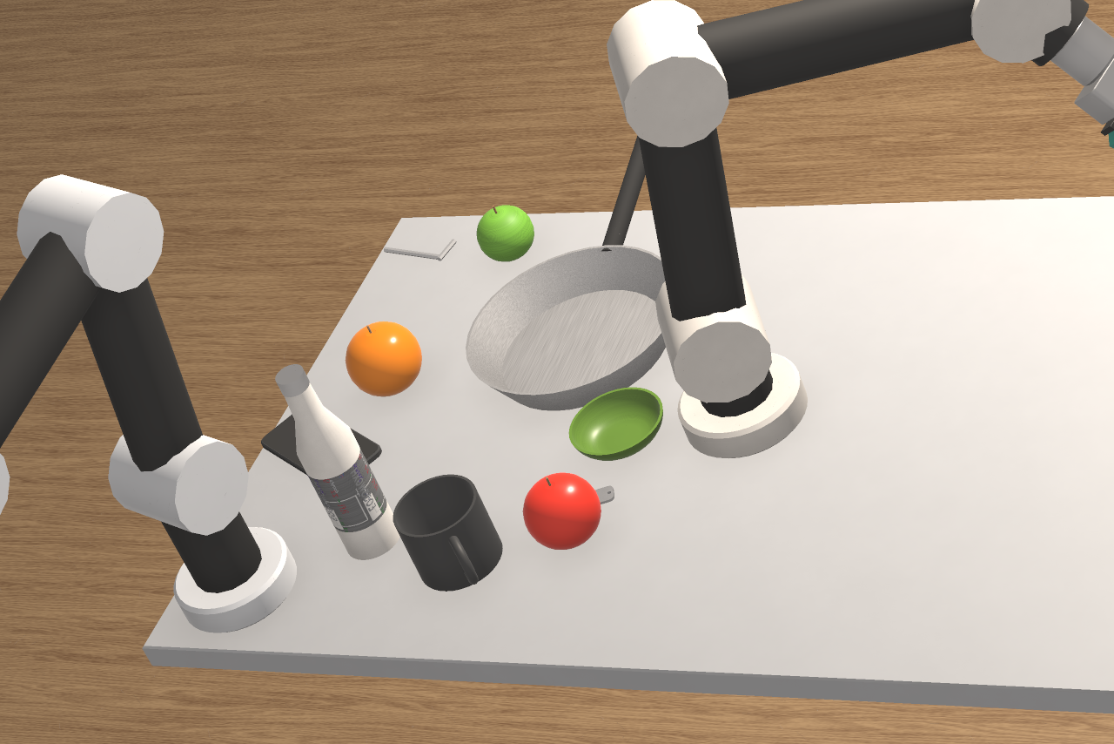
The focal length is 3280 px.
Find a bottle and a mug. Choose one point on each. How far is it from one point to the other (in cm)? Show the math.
Bottle: at (338, 470), depth ≈ 329.8 cm
Mug: at (447, 532), depth ≈ 324.1 cm
Gap across the image ≈ 12.7 cm
Depth gap = 329.8 - 324.1 = 5.7 cm
Distance = √(gap across the image² + depth gap²) = √(12.7² + 5.7²) = 13.9 cm
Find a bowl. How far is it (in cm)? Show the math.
Location: (617, 423)
Opposite edges: (570, 440), (662, 409)
Apparent size = √((662 - 570)² + (440 - 409)²) = 97 px
Actual size ≈ 10.0 cm
Distance from the camera = focal length × actual size / apparent size = 3280 × 10.0 / 97 = 338.1 cm
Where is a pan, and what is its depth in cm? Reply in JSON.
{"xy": [574, 319], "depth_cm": 355.7}
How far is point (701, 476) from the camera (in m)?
3.290
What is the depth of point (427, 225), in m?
3.801
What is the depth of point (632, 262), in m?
3.552
